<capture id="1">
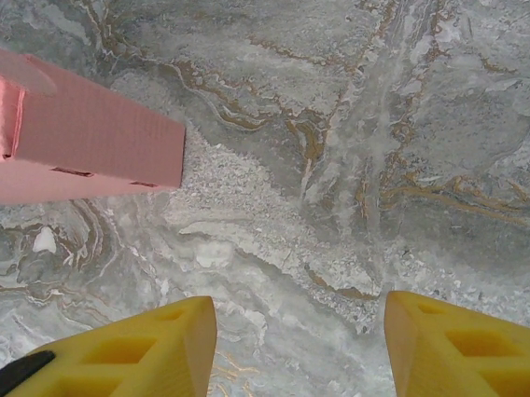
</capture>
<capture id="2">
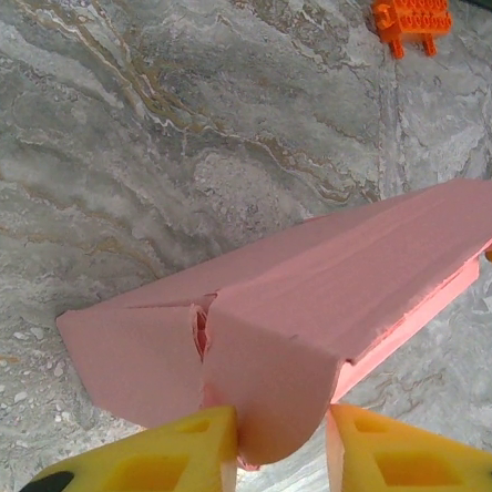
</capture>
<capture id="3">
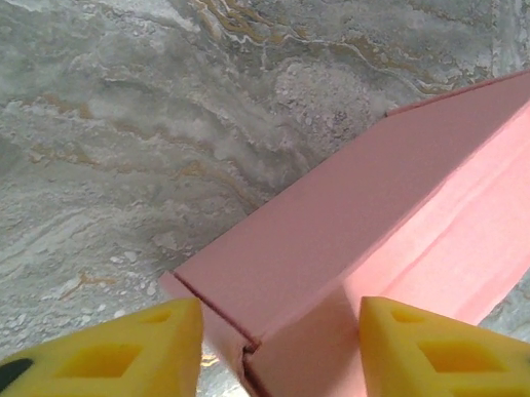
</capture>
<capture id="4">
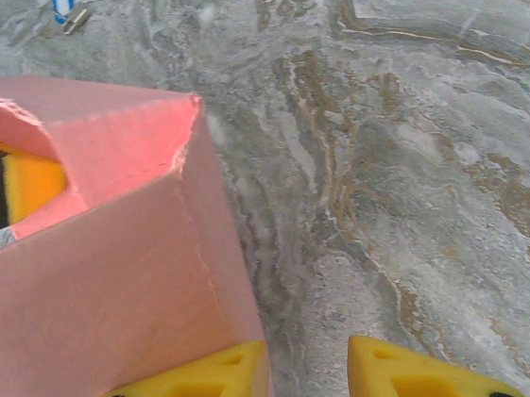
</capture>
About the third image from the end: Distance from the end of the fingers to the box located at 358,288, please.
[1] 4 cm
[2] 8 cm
1
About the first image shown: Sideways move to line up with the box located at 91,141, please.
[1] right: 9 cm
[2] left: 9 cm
2
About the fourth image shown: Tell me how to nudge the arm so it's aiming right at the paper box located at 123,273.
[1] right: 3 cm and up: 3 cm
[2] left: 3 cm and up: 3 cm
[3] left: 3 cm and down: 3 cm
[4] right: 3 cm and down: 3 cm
2
